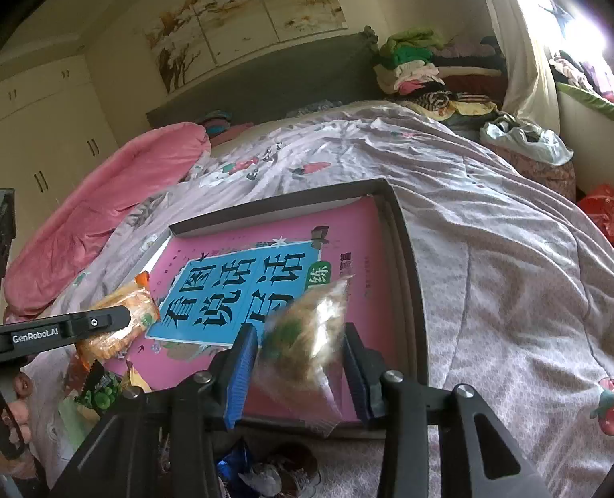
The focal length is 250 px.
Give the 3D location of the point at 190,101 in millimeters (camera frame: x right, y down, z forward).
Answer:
(-1054, -1383, 1789)

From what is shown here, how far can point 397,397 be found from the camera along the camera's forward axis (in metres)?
0.061

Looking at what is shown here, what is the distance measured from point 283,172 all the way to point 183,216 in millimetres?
203

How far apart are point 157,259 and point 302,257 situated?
0.213 m

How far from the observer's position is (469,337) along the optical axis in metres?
0.122

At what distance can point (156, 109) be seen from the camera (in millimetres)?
1832

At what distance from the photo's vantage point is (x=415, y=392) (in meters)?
0.062

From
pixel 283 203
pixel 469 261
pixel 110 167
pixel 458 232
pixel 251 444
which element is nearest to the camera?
pixel 251 444

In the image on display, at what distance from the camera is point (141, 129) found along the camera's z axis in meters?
1.984

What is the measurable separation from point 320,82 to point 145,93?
1802 mm

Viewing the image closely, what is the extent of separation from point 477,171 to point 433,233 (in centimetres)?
15.3

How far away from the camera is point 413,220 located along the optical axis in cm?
21.9

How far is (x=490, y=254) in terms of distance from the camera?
14.8 centimetres

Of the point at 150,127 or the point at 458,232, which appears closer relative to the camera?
the point at 458,232

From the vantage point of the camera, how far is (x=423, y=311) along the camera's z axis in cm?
10.8

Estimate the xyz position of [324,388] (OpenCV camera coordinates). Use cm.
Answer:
(0.8, 5.6, 8.9)

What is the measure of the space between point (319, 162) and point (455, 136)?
297mm

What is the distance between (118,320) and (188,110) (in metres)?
2.358

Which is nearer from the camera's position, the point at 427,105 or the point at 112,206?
the point at 112,206

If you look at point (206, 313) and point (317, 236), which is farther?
point (317, 236)

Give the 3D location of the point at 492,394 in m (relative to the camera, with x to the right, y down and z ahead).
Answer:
(0.100, 0.074, 0.086)

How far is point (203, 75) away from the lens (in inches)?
67.56

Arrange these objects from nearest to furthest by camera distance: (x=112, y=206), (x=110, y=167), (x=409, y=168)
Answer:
(x=409, y=168) → (x=112, y=206) → (x=110, y=167)
